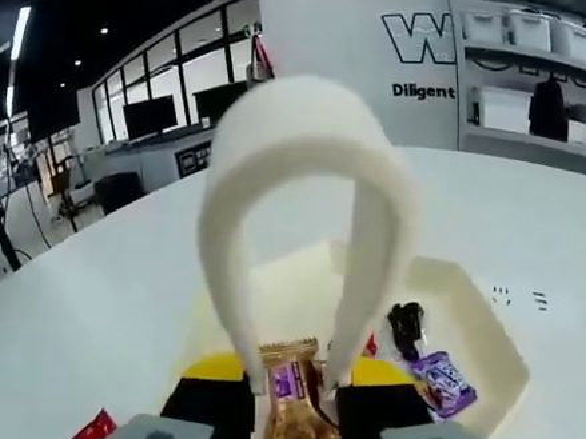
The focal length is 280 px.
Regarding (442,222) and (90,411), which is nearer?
(90,411)

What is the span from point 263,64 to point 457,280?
2524 mm

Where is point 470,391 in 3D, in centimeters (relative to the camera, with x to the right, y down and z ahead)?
(10.3, 9.9, 11.6)

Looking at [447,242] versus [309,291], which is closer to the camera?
[309,291]

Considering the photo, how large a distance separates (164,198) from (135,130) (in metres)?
2.25

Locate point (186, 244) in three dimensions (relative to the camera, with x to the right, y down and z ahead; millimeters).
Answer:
(-143, 33, 356)

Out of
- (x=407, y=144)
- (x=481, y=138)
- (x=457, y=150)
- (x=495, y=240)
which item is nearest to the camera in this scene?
(x=495, y=240)

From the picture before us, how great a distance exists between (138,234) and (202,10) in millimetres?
3858

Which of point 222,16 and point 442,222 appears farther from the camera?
point 222,16

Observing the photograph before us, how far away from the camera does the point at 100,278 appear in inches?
11.68

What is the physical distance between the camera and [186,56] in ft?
11.11

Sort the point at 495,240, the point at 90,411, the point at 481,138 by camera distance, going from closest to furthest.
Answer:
1. the point at 90,411
2. the point at 495,240
3. the point at 481,138

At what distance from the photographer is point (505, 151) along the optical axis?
1501 mm

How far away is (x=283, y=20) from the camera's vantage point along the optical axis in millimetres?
2096

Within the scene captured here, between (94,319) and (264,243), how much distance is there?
22.0 centimetres

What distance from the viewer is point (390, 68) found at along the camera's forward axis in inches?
74.26

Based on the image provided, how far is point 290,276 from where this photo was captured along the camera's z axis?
0.762 ft

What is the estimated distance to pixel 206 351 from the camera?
16.6cm

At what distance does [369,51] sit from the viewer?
74.90 inches

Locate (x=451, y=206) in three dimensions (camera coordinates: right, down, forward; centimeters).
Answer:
(22.7, -2.0, 35.7)

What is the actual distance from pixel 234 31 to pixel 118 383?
3.75m

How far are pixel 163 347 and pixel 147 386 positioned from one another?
0.04 meters

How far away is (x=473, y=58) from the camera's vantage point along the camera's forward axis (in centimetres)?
140.0
